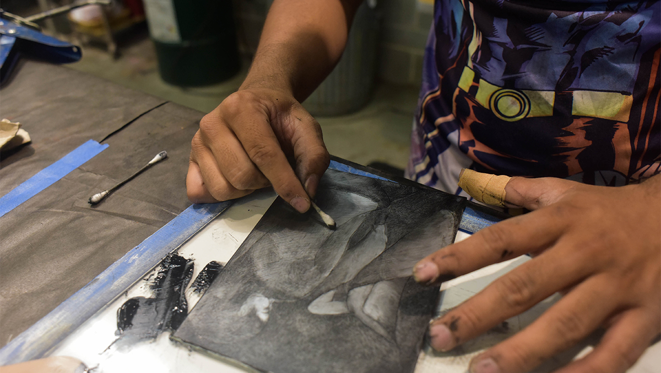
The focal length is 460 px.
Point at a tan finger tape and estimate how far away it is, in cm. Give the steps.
Position in the image: (483, 186)
Opposite edges: (459, 177), (504, 194)
Size in the image = sqrt((504 - 459)**2 + (194 - 177)**2) = 48 px
True size ~ 3.2 cm
Distance from the camera = focal length * true size / size in the image = 460 * 3.2 / 48 = 30.7 cm
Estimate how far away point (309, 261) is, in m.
0.277
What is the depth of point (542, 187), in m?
0.277
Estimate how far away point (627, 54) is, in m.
0.292
